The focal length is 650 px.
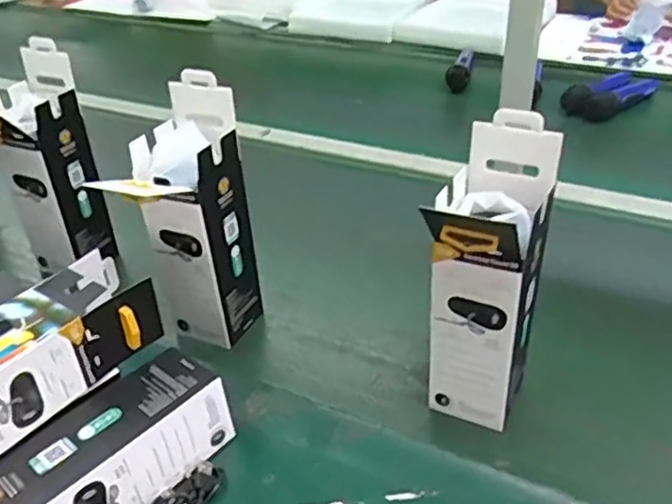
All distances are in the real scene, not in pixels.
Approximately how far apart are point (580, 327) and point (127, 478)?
0.51m

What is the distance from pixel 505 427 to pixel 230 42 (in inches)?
58.19

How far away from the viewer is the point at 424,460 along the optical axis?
1.857 feet

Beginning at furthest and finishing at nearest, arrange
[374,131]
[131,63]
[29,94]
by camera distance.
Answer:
[131,63], [374,131], [29,94]

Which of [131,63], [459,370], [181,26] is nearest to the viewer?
[459,370]

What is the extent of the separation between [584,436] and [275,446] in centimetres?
29.9

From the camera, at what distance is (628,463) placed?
0.62m

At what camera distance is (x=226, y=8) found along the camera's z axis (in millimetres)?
1924

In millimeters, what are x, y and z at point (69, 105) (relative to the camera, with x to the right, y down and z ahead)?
(-313, -173, 769)

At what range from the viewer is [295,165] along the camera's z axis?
117.6cm

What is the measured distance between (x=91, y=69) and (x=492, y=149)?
194.1 centimetres

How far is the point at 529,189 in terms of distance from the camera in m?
0.55

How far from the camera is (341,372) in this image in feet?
2.22

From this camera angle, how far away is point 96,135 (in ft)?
4.38

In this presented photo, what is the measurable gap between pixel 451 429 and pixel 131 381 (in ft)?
0.97

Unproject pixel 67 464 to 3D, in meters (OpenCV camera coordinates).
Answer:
(-0.206, 0.163, 0.501)

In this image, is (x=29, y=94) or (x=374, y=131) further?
(x=374, y=131)

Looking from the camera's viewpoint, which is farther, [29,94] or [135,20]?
[135,20]

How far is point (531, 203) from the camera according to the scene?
1.839 ft

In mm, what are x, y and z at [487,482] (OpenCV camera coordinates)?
(126, 192, 540)

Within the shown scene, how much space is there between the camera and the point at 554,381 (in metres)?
0.76

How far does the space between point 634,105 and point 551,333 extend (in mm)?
637

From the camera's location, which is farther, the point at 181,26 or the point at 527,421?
the point at 181,26
